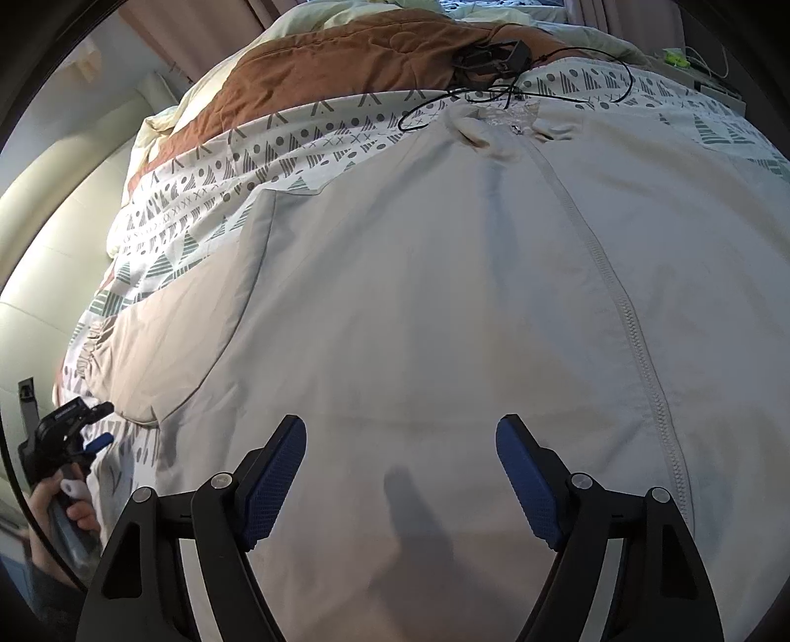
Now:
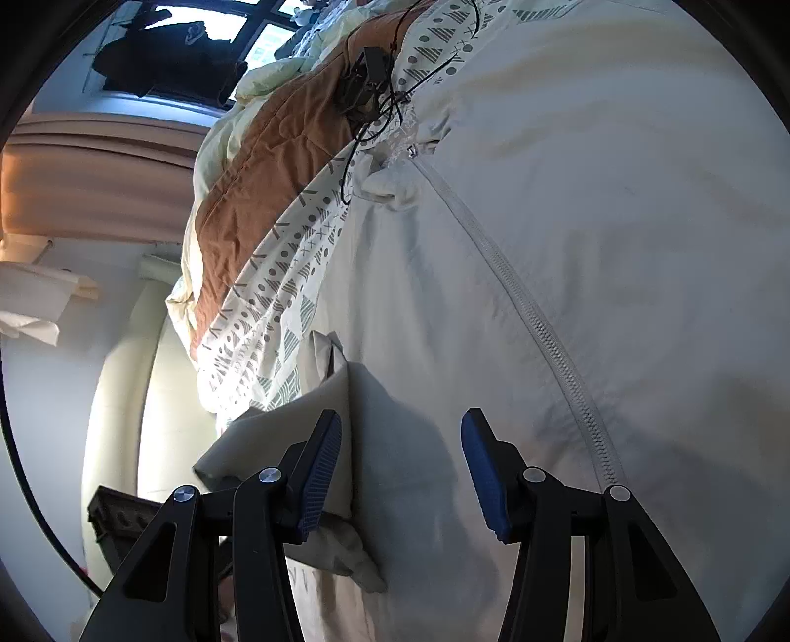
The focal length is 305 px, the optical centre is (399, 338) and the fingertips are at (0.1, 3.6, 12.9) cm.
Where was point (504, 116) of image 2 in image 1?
[625, 165]
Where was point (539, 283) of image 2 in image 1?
[628, 282]
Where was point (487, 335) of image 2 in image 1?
[569, 296]
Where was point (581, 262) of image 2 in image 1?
[664, 288]
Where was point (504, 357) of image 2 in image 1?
[587, 322]
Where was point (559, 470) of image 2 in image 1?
[629, 449]
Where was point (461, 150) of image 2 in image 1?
[573, 159]
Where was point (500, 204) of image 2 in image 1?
[605, 212]
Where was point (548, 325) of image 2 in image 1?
[636, 315]
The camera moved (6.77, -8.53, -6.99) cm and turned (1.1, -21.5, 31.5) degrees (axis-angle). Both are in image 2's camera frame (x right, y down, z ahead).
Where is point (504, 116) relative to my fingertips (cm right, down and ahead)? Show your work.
Match in image 1: (625, 165)
Lens distortion: too large to triangulate
Depth by eye ~ 20.0 cm
Right of the camera ~ 9.2 cm
Down from the camera ~ -19.2 cm
Offset = (right, down, depth) - fingertips = (9.2, -19.2, 20.0) - (0.1, 3.6, 12.9) = (9.1, -22.8, 7.1) cm
Would closing now pinch that exact spot? no
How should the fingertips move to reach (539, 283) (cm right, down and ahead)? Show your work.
Match in image 1: (628, 282)
Lens distortion: too large to triangulate
Depth by eye ~ 16.1 cm
Right of the camera ~ 8.2 cm
Down from the camera ~ -3.2 cm
Offset = (right, down, depth) - fingertips = (8.2, -3.2, 16.1) - (0.1, 3.6, 12.9) = (8.1, -6.8, 3.2) cm
Would closing now pinch that exact spot? no
